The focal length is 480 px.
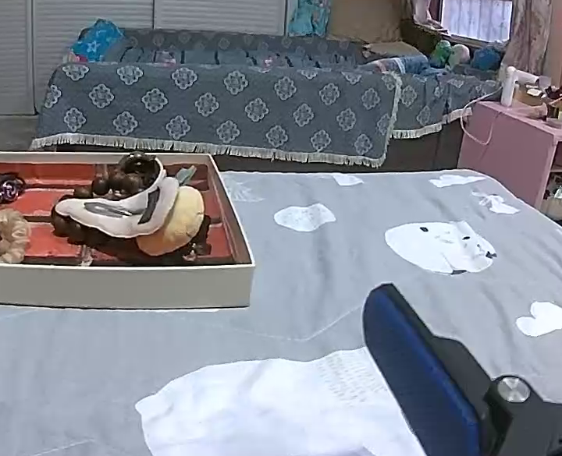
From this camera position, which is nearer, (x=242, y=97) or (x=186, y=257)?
(x=186, y=257)

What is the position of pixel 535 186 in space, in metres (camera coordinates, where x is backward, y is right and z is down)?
(-1.622, 0.963, -0.109)

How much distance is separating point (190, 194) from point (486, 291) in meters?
0.256

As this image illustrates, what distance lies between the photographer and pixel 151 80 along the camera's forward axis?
1.504 m

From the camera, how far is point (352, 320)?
1.095ft

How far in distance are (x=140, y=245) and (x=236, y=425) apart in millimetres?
179

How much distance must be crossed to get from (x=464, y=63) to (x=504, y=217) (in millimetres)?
2743

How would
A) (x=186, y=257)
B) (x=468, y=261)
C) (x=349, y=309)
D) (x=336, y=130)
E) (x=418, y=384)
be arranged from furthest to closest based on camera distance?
1. (x=336, y=130)
2. (x=468, y=261)
3. (x=186, y=257)
4. (x=349, y=309)
5. (x=418, y=384)

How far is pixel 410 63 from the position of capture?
8.908ft

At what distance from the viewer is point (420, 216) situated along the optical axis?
498 mm

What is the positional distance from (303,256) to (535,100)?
1.792 m

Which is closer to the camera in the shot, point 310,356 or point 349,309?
point 310,356

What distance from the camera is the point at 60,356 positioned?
0.263 metres

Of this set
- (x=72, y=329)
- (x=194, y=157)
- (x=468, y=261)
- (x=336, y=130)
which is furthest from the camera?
(x=336, y=130)

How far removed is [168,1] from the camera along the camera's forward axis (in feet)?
10.458

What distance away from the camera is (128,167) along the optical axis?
0.471 metres

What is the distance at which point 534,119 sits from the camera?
1672 millimetres

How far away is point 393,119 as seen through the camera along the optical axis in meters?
1.839

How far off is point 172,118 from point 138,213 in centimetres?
128.4

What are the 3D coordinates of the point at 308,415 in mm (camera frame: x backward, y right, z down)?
(-253, 20, 104)

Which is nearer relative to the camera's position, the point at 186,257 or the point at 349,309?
the point at 349,309

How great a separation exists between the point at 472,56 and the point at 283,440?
124.13 inches

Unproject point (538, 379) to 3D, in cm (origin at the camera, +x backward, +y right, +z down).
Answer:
(-27.9, 17.8, 10.6)
